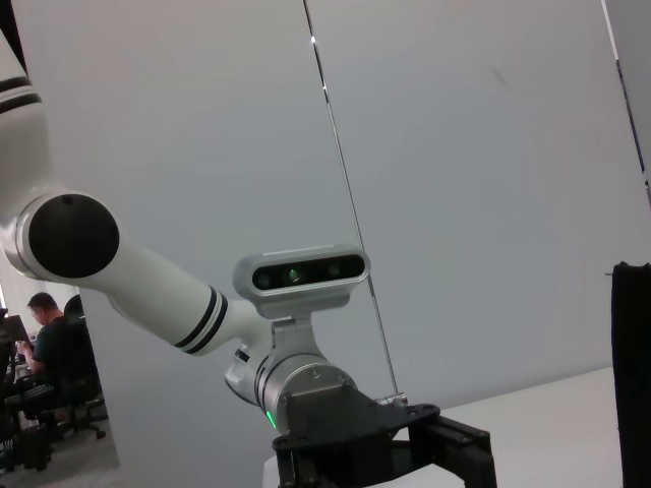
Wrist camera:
### What distance separates pixel column 151, row 28 from the camera (millimeters)? Just the number.
848

### How far back from the lens is pixel column 350, row 36 (millimeters)? Just the number.
854

### How far back from the lens is pixel column 368, row 64 (millimeters)? Just the number.
855

### What's the depth of pixel column 348, row 24 in this frame (millimeters)? Just the number.
854

### Pixel column 228, row 188 and pixel column 350, row 36: distance (millimeters)? Just the number.
270

